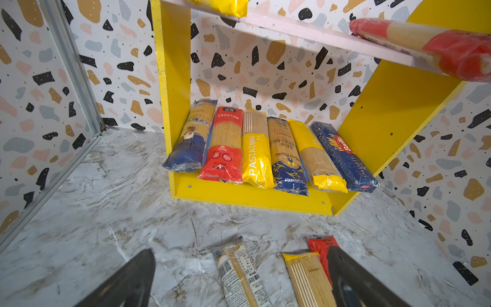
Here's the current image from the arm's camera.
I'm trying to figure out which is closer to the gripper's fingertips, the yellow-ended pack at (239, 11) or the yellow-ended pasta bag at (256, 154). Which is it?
The yellow-ended pack.
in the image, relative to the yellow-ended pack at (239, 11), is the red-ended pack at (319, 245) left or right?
Right.
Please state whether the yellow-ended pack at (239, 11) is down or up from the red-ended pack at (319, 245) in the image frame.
Up.
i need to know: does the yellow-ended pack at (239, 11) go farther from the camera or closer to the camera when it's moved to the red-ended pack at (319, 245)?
Farther.
